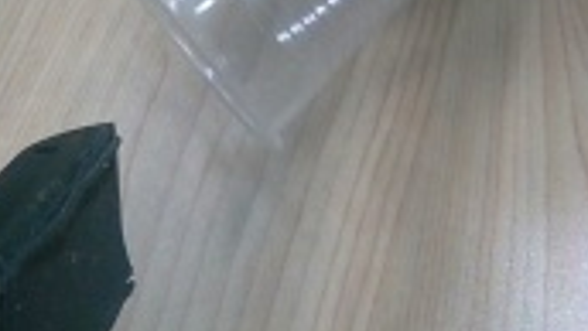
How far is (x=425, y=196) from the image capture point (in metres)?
0.199

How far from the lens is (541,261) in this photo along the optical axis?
0.186m

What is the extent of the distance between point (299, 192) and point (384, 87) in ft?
0.138

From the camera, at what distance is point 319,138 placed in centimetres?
21.1

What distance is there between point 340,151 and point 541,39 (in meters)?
0.071

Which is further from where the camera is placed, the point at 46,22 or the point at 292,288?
the point at 46,22

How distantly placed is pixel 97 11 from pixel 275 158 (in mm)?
84

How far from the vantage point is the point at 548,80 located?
0.214m

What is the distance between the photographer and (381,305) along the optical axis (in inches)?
7.27

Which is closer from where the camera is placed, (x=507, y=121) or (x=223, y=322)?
(x=223, y=322)

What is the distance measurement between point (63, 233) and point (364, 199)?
0.127 metres

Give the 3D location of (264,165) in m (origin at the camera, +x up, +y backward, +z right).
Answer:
(0.000, -0.208, -0.008)

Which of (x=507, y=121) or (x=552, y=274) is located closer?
(x=552, y=274)

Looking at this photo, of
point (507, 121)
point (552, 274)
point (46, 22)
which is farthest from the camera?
point (46, 22)

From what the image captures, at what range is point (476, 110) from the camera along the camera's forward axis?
0.210 m

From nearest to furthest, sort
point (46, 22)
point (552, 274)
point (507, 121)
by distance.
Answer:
point (552, 274) < point (507, 121) < point (46, 22)

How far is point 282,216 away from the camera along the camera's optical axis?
20.0 centimetres

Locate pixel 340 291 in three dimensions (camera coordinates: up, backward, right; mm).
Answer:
(-32, -188, 12)

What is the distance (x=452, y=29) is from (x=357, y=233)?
2.93 inches

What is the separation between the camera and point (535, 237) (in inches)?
7.48

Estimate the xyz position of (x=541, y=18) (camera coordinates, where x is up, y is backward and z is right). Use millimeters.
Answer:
(45, -225, 76)

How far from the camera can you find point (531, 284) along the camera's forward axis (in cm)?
18.4

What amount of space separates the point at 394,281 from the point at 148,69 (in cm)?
10.1
